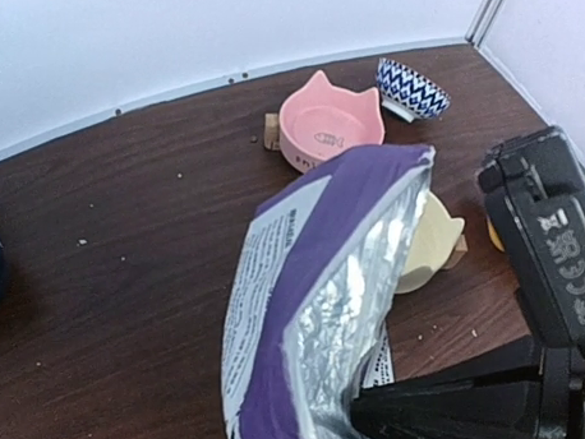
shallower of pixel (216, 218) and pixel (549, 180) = Pixel (549, 180).
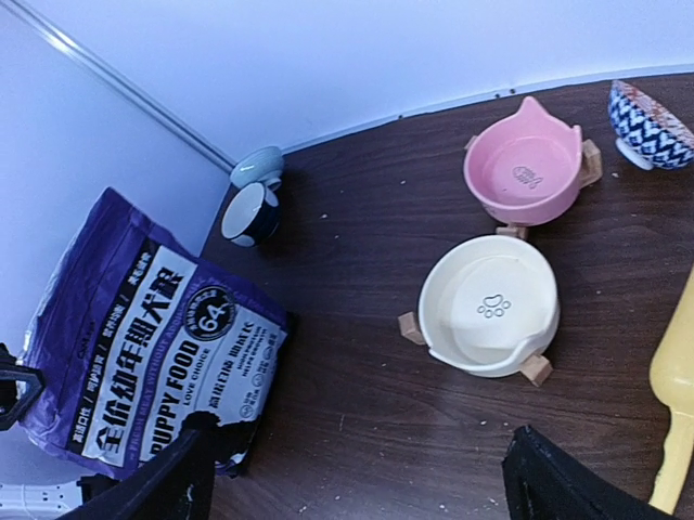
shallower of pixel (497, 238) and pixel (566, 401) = Pixel (566, 401).
